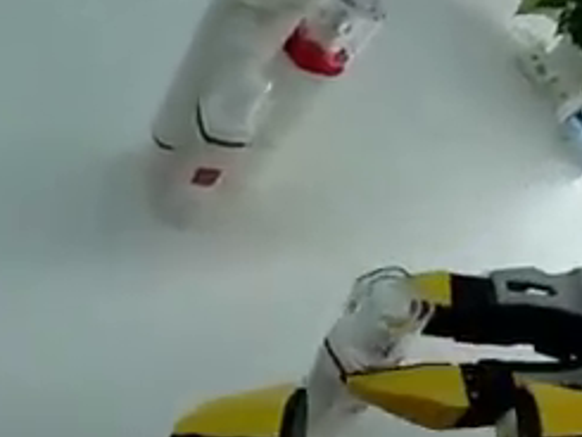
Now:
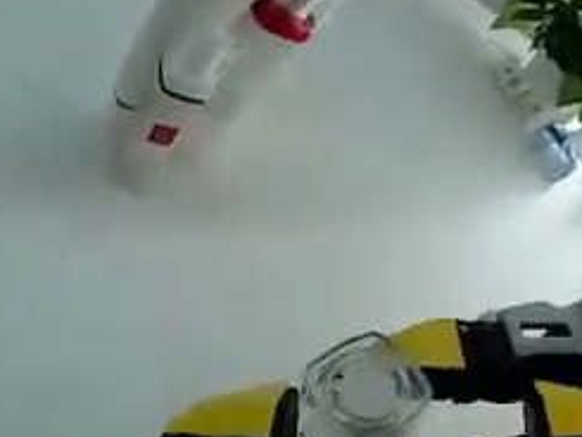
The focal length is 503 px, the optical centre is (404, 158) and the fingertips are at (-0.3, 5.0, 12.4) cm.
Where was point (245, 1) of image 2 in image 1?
[278, 41]
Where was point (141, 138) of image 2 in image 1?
[184, 182]
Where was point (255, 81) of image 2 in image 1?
[293, 115]
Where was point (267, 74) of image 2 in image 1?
[304, 108]
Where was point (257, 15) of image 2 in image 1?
[291, 53]
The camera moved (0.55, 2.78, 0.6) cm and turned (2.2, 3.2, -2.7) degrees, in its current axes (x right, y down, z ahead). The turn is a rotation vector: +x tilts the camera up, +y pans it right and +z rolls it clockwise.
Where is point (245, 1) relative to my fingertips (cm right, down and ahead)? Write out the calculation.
Match in image 1: (278, 41)
Lens distortion: too large to triangulate
Estimated depth: about 24.3 cm
Right of the camera: about -8.3 cm
Down from the camera: about -8.2 cm
Offset = (right, down, depth) - fingertips = (-8.3, -8.2, 24.3) - (-0.3, 5.0, 12.4) = (-8.0, -13.2, 11.9) cm
Would closing now pinch that exact spot? no
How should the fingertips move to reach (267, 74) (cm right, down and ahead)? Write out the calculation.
Match in image 1: (304, 108)
Lens distortion: small
With the camera's turn undone = (304, 108) rotated by (-2.2, -3.2, 2.7) degrees = (277, 122)
Shift in y = 122 - 74 = 48 px
Pixels from centre = 122 - 158 = -36 px
Depth = (focal length * move down - pixels from centre * move ahead) / shift = (503 * 2.78 - (-36) * 0.6) / 48 = (1398.34 - (-21.6)) / 48 = 1419.94 / 48 = 29.6 cm
Right of the camera: about -8.4 cm
Down from the camera: about -5.1 cm
Offset = (right, down, depth) - fingertips = (-8.4, -5.1, 29.6) - (-0.3, 5.0, 12.4) = (-8.1, -10.1, 17.2) cm
Would closing now pinch that exact spot? no
